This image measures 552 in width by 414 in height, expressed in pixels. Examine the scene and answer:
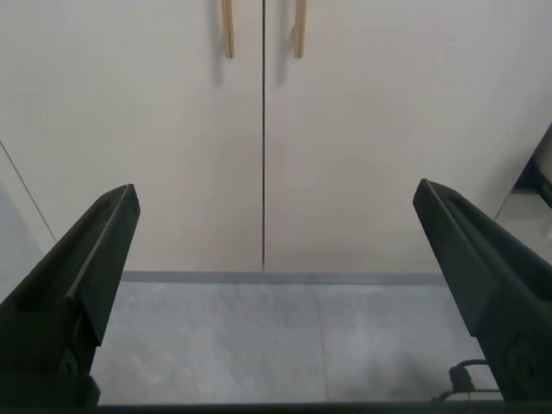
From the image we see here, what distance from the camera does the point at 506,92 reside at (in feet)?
1.63

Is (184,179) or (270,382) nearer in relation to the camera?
(184,179)

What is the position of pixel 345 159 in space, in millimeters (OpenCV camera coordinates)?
(104, -72, 567)

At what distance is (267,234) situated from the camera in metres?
0.68

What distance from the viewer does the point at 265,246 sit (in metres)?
0.71

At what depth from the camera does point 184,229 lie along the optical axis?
26.36 inches

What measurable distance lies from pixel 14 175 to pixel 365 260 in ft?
2.12

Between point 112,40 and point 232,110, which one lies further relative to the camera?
point 232,110

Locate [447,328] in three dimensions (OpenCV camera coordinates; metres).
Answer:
(0.362, 0.257, 0.794)

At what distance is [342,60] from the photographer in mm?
462

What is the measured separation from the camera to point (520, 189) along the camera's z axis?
0.62 metres

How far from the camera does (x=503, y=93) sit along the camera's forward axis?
49.9 centimetres

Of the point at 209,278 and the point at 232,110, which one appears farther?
the point at 209,278

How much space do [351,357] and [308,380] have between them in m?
0.10

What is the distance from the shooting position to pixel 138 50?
0.45m

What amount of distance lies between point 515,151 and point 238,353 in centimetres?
60.1

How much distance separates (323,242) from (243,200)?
0.18 m
